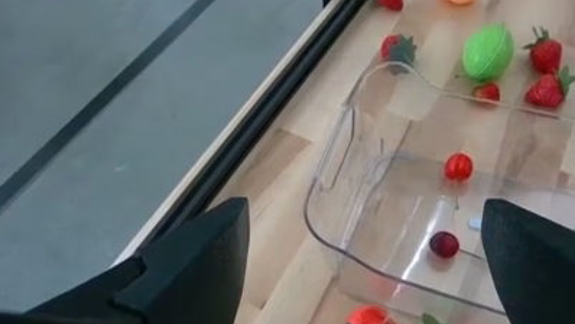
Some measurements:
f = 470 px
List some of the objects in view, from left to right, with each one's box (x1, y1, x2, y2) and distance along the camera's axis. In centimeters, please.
red and green toy: [380, 35, 416, 67]; 50.7 cm
small red tomato: [429, 231, 461, 259]; 37.5 cm
small red tomato: [444, 153, 474, 181]; 41.4 cm
green toy fruit: [462, 23, 514, 82]; 47.4 cm
red strawberry: [472, 82, 500, 101]; 47.3 cm
red strawberry: [524, 27, 562, 74]; 48.8 cm

